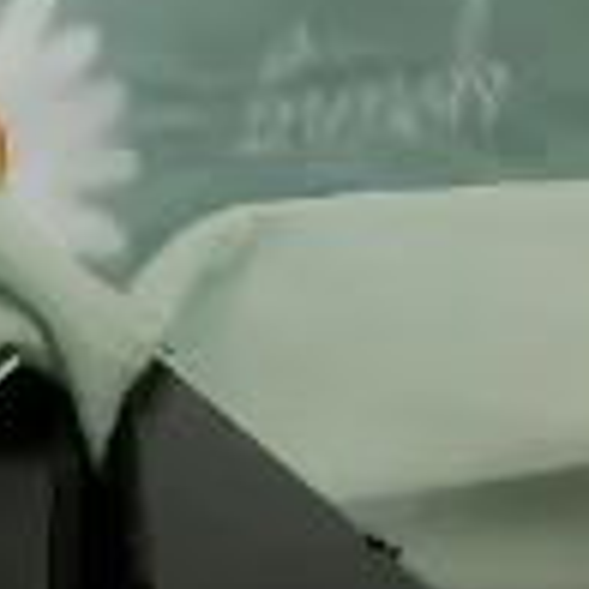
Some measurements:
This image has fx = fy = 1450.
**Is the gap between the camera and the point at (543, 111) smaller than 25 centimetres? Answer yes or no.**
No.

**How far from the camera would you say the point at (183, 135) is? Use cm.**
About 44.2 centimetres.

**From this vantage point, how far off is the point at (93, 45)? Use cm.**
About 43.0 centimetres.

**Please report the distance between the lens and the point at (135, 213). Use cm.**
About 43.7 centimetres.

